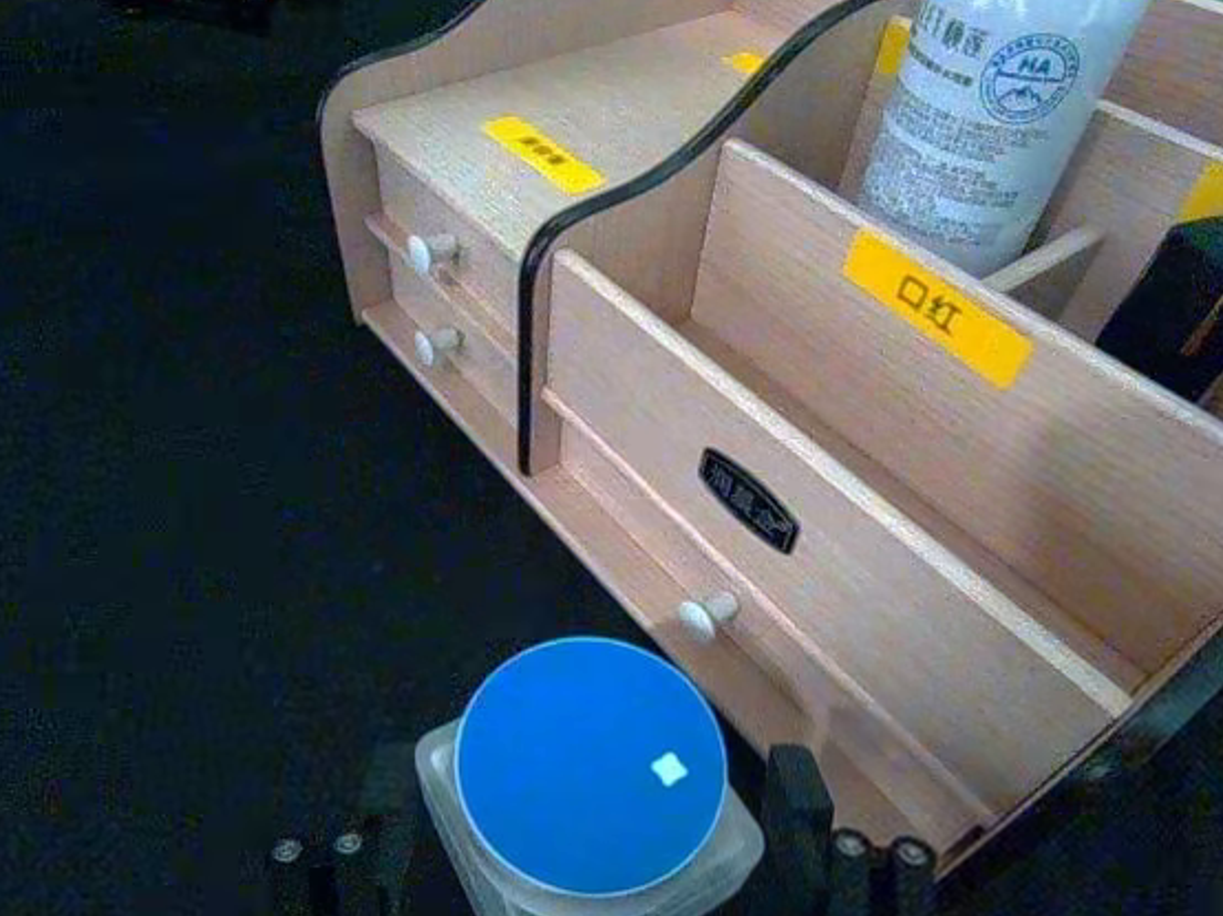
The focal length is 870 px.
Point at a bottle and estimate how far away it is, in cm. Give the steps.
Location: (1014, 49)
Edge pixels: (911, 43), (1082, 130)
Apparent size = √((1082 − 911)² + (130 − 43)²) = 192 px
True size ≈ 4.3 cm
Depth = focal length × true size / apparent size = 870 × 4.3 / 192 = 19.5 cm
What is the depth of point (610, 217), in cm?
22.7
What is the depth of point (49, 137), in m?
0.433
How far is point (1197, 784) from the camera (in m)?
0.228
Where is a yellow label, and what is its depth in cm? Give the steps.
Location: (897, 281)
Edge pixels: (852, 247), (1020, 369)
Apparent size = √((1020 − 852)² + (369 − 247)²) = 208 px
True size ≈ 4.9 cm
Depth = focal length × true size / apparent size = 870 × 4.9 / 208 = 20.5 cm
